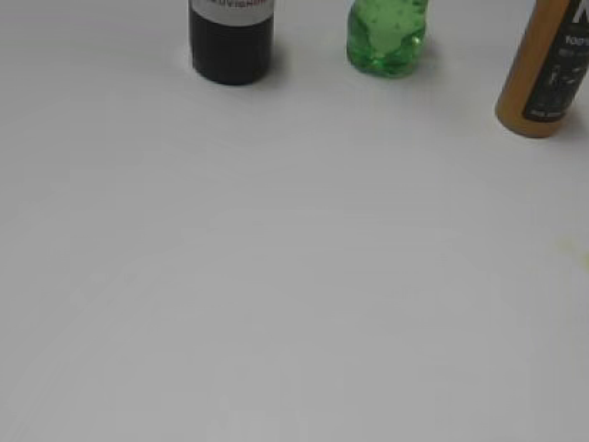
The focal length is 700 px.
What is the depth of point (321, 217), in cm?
43.6
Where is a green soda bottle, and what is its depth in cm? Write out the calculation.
Position in the image: (387, 29)
Edge pixels: (348, 38), (424, 38)
Apparent size = 424 − 348 = 76 px
Physical size ≈ 5.5 cm
Depth = focal length × physical size ÷ apparent size = 700 × 5.5 ÷ 76 = 50.7 cm
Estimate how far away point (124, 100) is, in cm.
48.5
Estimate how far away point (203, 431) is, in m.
0.343
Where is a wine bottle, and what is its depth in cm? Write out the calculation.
Position in the image: (231, 32)
Edge pixels: (191, 42), (271, 42)
Apparent size = 271 − 191 = 80 px
Physical size ≈ 5.5 cm
Depth = focal length × physical size ÷ apparent size = 700 × 5.5 ÷ 80 = 48.1 cm
